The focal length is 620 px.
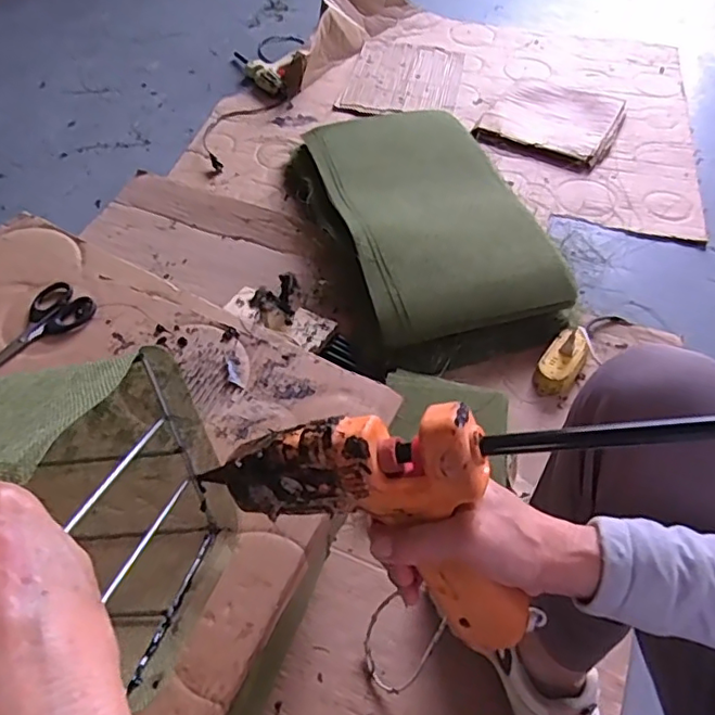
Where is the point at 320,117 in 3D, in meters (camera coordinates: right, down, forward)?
(-0.085, -0.555, 1.435)

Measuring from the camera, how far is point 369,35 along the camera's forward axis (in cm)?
165.2

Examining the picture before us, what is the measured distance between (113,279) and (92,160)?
2.752ft

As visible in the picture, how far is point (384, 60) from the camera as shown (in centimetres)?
157.6

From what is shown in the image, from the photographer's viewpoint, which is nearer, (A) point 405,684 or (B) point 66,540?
(B) point 66,540

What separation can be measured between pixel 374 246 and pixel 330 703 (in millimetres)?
655

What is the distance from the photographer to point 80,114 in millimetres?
1451

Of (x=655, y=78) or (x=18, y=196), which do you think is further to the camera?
(x=655, y=78)

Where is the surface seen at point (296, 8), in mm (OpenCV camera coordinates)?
(-174, -1000, 1774)

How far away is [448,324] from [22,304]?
24.01 inches

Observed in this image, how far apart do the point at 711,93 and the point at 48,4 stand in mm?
1798

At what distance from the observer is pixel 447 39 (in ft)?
5.377

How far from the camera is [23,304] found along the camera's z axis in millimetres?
627

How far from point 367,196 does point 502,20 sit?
3.621 ft

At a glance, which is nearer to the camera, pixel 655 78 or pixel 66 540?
pixel 66 540

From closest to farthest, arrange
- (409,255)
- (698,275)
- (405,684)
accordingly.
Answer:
(405,684)
(409,255)
(698,275)

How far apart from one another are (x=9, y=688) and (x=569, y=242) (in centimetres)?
115.1

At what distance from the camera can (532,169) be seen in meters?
1.295

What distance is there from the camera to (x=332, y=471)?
13.57 inches

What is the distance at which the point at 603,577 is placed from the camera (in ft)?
1.119

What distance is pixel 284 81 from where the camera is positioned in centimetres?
148.4

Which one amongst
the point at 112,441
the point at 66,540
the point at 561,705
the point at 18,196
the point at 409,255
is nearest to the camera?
the point at 66,540

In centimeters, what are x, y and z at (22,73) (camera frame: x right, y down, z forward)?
(-81.6, -69.2, 152.0)
